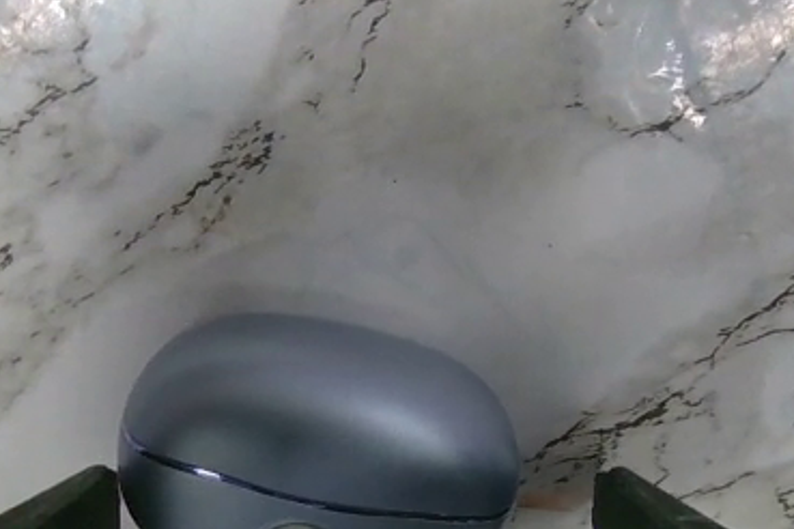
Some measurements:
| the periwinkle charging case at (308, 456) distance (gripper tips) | 3 cm |
